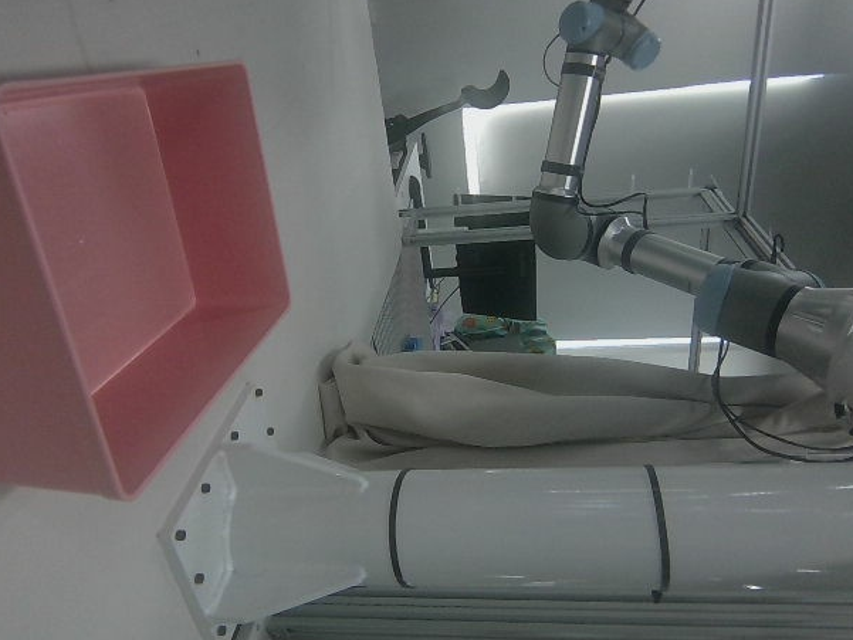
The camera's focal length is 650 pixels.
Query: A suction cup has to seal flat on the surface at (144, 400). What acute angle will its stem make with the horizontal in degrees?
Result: 1 deg
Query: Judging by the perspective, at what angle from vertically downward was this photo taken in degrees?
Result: 82 deg
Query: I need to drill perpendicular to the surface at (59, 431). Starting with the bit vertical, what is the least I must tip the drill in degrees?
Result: 86 deg
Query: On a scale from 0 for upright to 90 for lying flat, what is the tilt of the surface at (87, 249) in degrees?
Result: 89 deg
